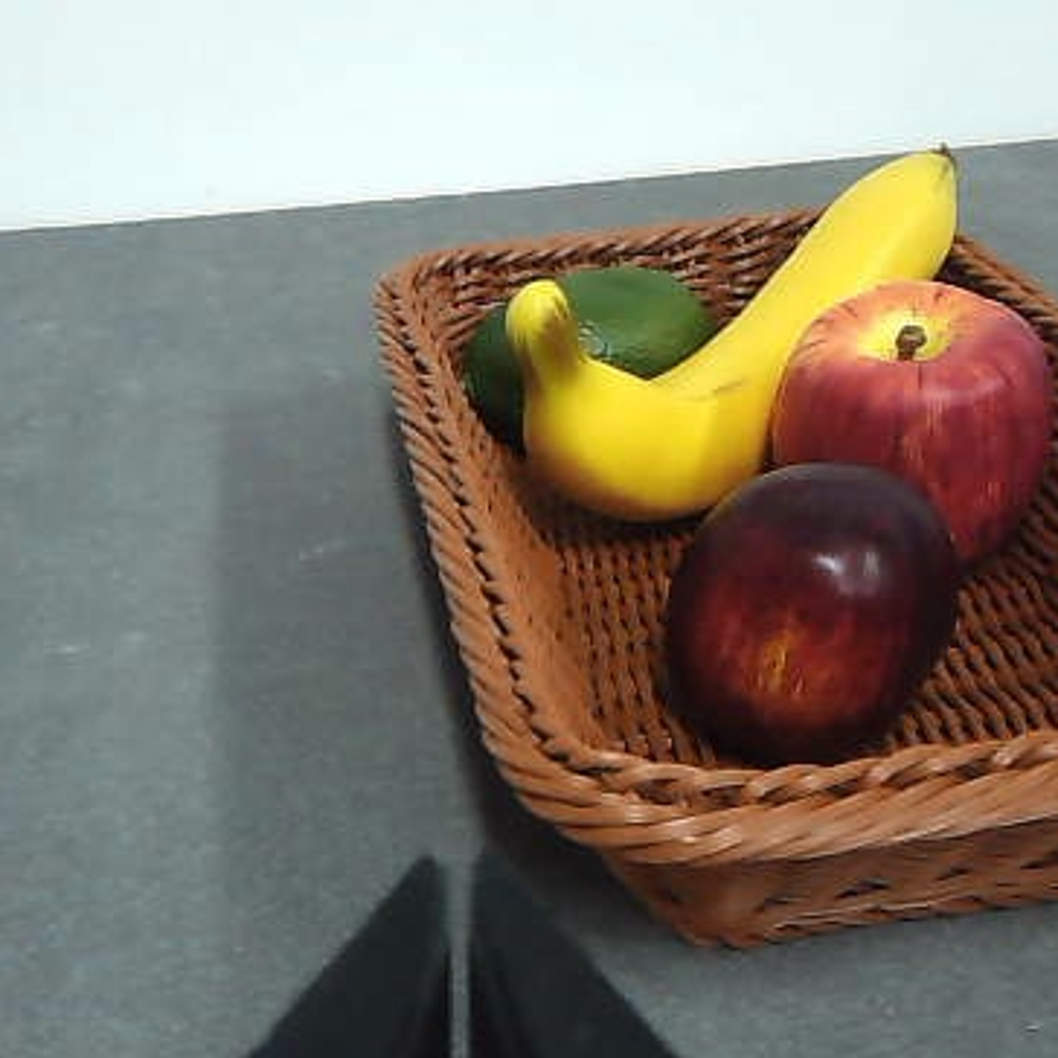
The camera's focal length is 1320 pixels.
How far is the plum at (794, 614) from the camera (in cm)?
27.6
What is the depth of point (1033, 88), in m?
0.730
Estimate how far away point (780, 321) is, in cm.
38.4
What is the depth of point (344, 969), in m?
0.099
